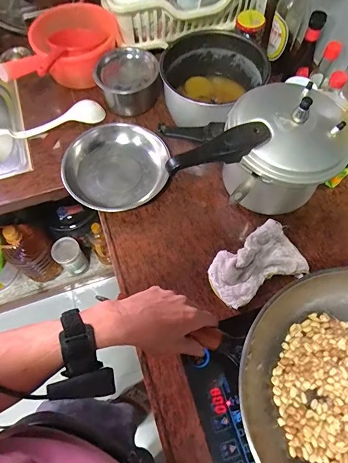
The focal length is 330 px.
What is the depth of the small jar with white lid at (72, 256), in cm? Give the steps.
Opposite edges: (59, 239), (79, 274)
Physical size ≈ 16.8 cm
Apparent size = √((79 − 59)² + (274 − 239)²) = 40 px
Depth = focal length × physical size ÷ apparent size = 330 × 16.8 ÷ 40 = 138.6 cm
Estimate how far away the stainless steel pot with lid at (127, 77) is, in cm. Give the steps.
Opposite edges: (128, 46), (128, 116)
Physical size ≈ 17.5 cm
Apparent size = 116 − 46 = 70 px
Depth = focal length × physical size ÷ apparent size = 330 × 17.5 ÷ 70 = 82.5 cm
